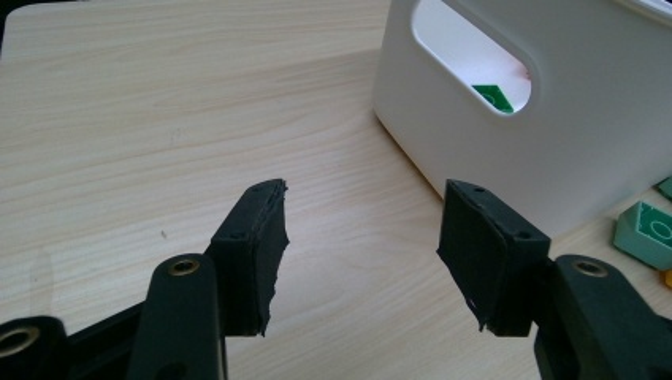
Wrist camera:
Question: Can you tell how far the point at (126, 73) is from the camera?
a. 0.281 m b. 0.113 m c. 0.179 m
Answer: a

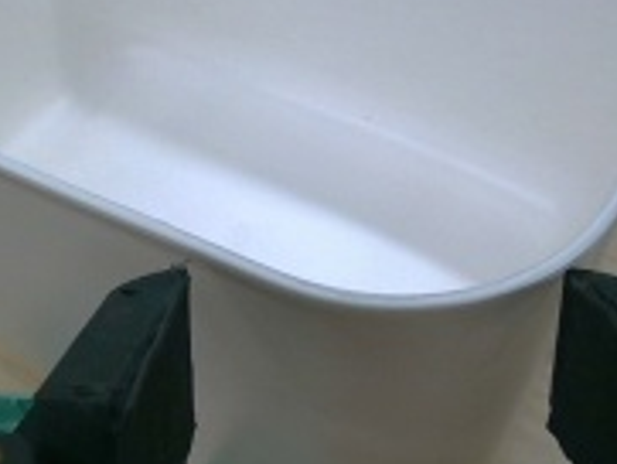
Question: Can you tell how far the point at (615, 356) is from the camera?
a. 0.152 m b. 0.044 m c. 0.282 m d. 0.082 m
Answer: d

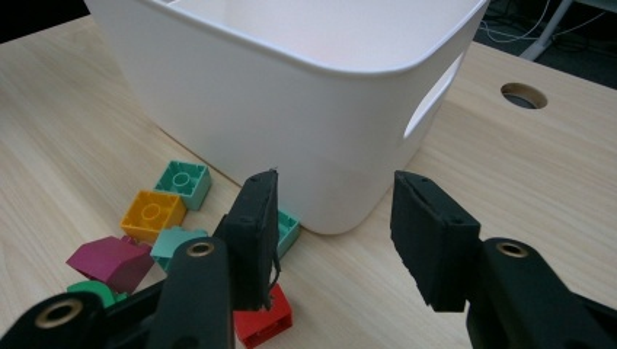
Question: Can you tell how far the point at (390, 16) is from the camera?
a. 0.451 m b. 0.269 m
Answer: b

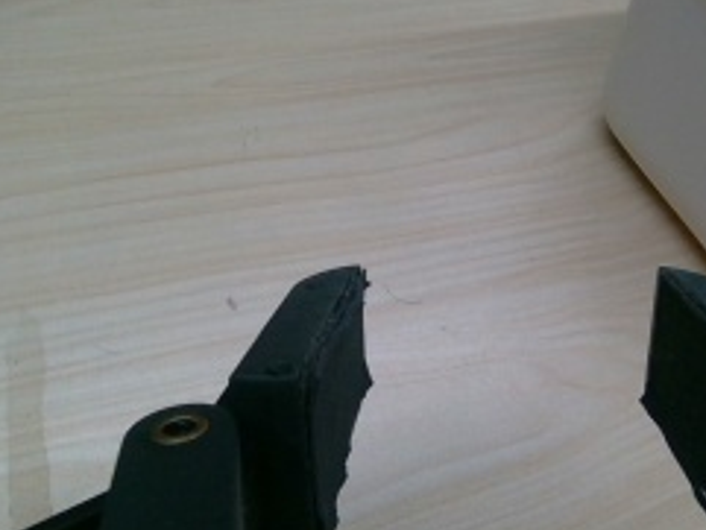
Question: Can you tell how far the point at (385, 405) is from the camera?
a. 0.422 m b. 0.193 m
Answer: b

